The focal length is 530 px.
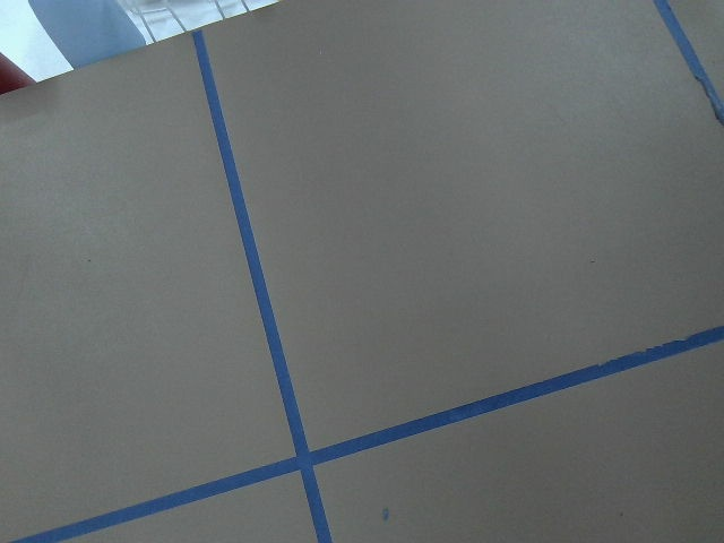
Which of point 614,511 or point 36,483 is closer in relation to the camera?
point 614,511

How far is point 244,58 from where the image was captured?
1.579ft

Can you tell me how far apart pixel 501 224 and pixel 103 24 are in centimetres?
40.8

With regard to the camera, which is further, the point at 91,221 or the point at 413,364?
the point at 91,221

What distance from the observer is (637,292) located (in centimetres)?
40.5

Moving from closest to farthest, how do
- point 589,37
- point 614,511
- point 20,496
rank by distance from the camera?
point 614,511, point 20,496, point 589,37

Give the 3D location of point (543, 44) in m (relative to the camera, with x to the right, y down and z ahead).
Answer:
(0.157, -0.200, 0.457)

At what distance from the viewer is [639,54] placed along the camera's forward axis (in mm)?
447

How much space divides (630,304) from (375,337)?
19.8cm

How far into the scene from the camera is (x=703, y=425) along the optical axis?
0.381 metres

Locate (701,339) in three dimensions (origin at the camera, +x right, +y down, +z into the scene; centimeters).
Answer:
(25.4, 4.9, 39.3)

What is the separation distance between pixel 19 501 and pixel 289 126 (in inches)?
14.86

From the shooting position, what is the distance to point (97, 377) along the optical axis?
43.1 cm

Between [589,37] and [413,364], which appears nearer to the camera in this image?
[413,364]

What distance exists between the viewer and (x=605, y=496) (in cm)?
37.8

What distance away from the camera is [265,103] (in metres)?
0.470

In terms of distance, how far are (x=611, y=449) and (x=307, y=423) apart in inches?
8.91

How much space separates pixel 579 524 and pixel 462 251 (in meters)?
0.217

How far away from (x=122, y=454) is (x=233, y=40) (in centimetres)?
37.3

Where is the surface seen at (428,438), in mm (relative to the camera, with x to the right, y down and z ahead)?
(49, 124, 397)

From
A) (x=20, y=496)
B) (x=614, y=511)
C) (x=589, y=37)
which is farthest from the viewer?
(x=589, y=37)

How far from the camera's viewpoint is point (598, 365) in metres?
0.396

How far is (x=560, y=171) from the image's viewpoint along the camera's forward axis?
431 mm
